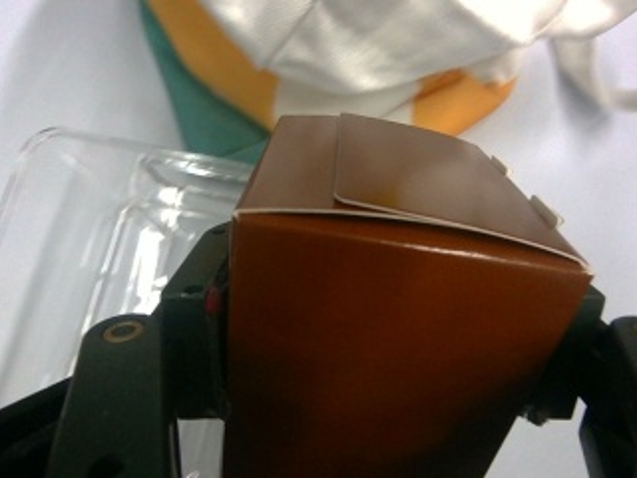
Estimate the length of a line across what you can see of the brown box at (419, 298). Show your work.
Actual span ~ 5.6 cm
Edge pixels: (232, 293), (578, 304)
Apparent span = sqrt((578 - 232)**2 + (304 - 293)**2) = 346 px
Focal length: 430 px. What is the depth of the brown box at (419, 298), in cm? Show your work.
Distance from the camera = focal length * actual span / apparent span = 430 * 5.6 / 346 = 7.0 cm
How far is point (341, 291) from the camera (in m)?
0.069
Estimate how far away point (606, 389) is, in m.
0.070
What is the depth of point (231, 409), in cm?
8.2
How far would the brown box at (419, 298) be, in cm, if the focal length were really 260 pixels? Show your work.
Distance from the camera = focal length * actual span / apparent span = 260 * 5.6 / 346 = 4.2 cm
